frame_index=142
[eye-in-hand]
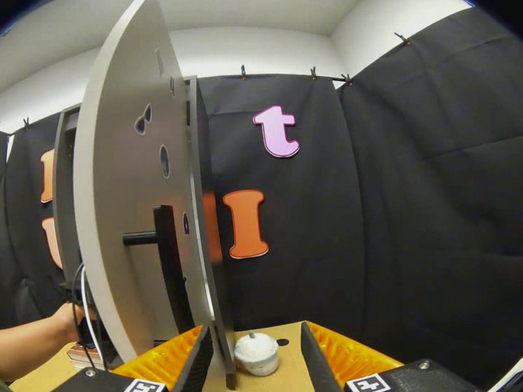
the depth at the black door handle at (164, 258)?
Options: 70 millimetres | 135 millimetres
135 millimetres
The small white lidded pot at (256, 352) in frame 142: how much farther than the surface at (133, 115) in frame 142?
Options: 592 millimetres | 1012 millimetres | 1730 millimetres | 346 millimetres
346 millimetres
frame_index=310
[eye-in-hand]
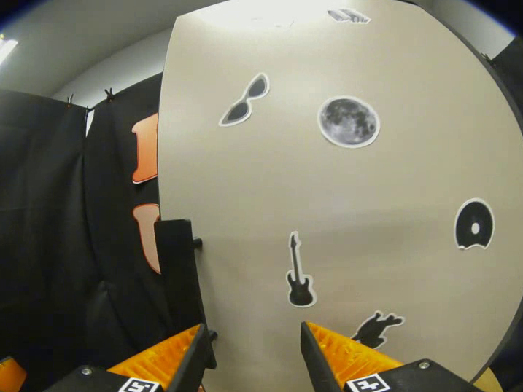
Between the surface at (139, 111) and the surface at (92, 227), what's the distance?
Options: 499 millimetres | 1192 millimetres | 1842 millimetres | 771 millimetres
499 millimetres
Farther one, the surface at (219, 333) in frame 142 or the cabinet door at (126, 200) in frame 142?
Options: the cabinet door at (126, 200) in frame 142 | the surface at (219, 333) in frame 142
the surface at (219, 333) in frame 142
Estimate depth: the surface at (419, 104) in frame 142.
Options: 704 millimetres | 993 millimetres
704 millimetres
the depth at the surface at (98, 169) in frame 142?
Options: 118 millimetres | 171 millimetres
118 millimetres
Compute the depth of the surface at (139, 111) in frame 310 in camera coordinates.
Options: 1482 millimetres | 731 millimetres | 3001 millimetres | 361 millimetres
731 millimetres
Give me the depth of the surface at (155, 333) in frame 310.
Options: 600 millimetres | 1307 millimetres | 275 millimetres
600 millimetres
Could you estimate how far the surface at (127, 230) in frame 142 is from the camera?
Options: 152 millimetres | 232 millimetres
152 millimetres
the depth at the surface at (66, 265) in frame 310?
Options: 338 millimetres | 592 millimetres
592 millimetres
